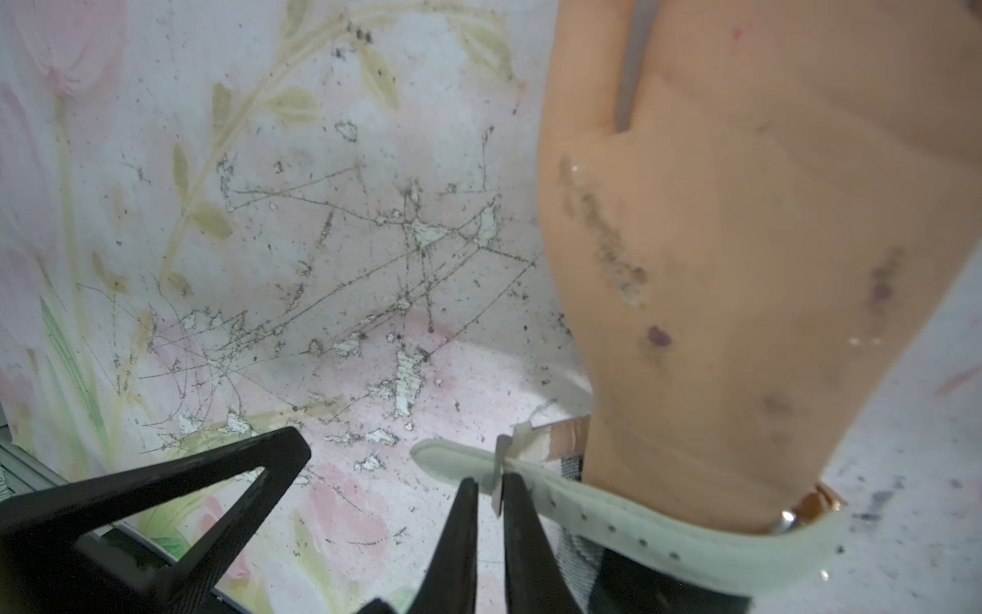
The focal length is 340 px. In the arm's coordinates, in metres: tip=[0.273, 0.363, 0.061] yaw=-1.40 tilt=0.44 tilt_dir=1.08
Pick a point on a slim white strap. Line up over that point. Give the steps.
Slim white strap: pixel (734, 564)
Spot straight below the gripper: (507, 458)
Error right in the image ≈ 0.057 m
Error up in the image ≈ 0.001 m
Image right, in the arm's axes = (cos(yaw), sin(yaw)) = (cos(-1.40), sin(-1.40)) = (0.170, -0.985)
Image up, in the arm's axes = (-sin(yaw), cos(yaw)) = (0.985, 0.170)
Move = error right × image right + error up × image up = 0.057 × (0.170, -0.985) + 0.001 × (0.985, 0.170) = (0.011, -0.056) m
New position = tip + move = (0.273, 0.363) + (0.011, -0.056) = (0.284, 0.307) m
Length of the move = √(0.011² + (-0.056)²) = 0.057 m
Already lined up (within 0.02 m)? 0.057 ≥ 0.02, so no
